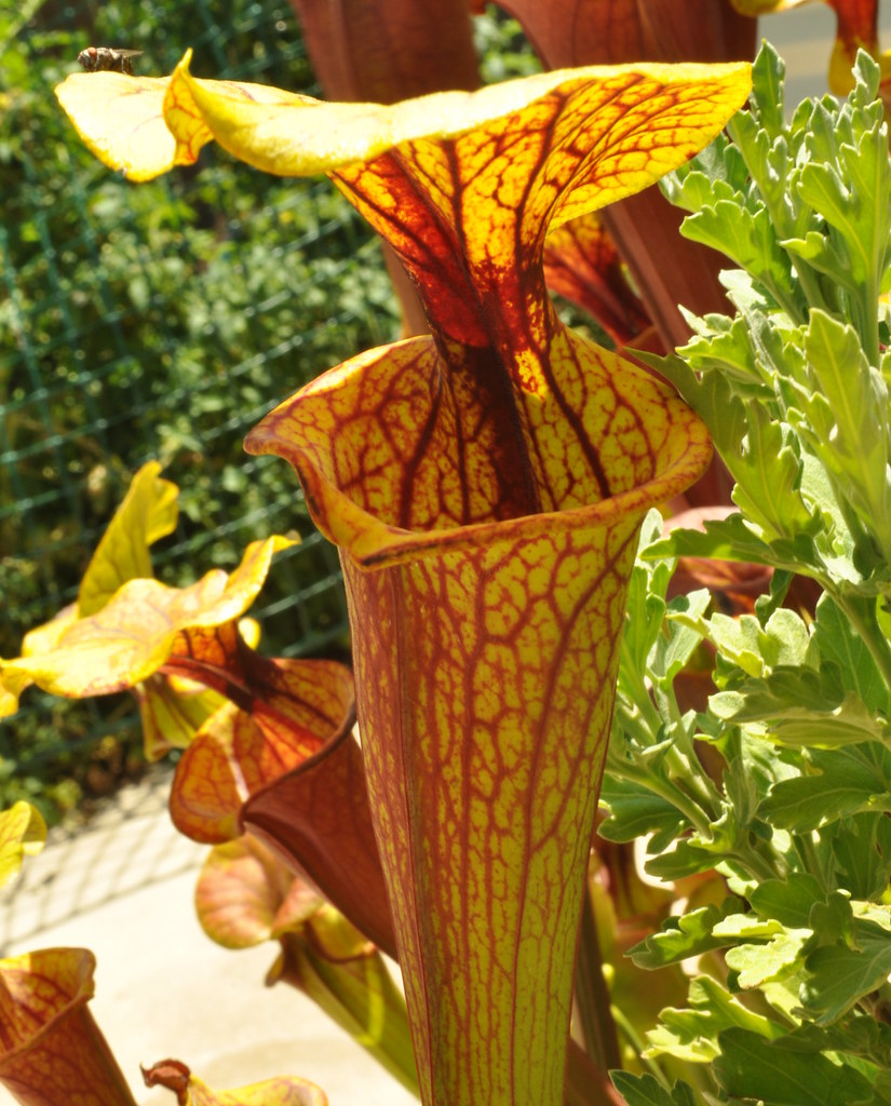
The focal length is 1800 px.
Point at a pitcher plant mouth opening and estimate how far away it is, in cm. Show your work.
Location: (402, 472)
Edge pixels: (248, 449), (710, 453)
Span in the image = sqrt((710 - 248)^2 + (453 - 449)^2) = 462 px
Physical span: about 5.7 cm
Depth = focal length * physical span / span in the image = 1800 * 5.7 / 462 = 22.2 cm
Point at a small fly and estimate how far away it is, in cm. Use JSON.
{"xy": [107, 59], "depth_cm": 26.9}
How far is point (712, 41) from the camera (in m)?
0.29
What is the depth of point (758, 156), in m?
0.22
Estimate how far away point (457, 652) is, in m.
0.21
